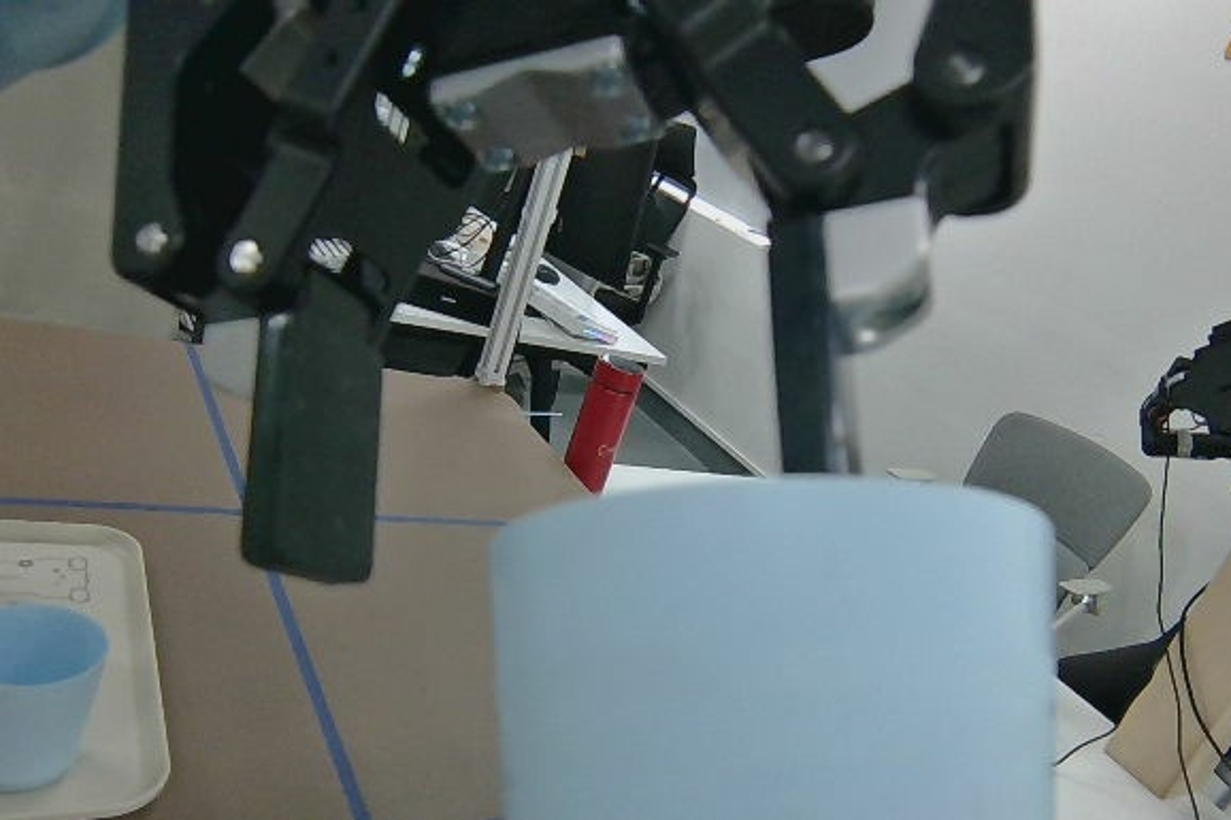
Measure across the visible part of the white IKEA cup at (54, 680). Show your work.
Physical size ≈ 9.7 cm
Endpoints: (54, 608), (54, 780)
Size in pixels = 780 - 608 = 172 px
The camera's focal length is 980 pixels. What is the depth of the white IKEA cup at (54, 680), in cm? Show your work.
Depth = focal length · physical size / size in pixels = 980 · 9.7 / 172 = 55.3 cm
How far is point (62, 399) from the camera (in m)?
0.95
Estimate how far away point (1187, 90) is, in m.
2.54
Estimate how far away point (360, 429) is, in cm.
17.0
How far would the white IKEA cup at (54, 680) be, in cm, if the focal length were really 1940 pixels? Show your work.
Depth = focal length · physical size / size in pixels = 1940 · 9.7 / 172 = 109.4 cm
